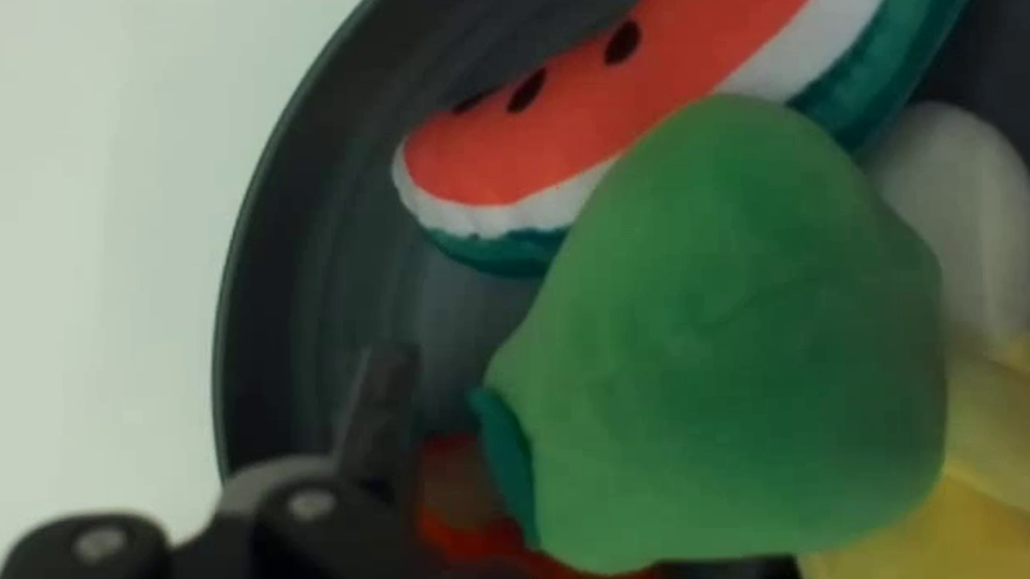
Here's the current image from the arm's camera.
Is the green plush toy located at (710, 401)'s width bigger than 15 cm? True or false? false
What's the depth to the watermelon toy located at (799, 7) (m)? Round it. Close to 0.20 m.
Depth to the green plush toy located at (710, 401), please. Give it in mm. Somewhere near 161 mm.
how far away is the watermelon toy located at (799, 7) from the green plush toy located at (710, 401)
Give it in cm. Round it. It comes to 7 cm.
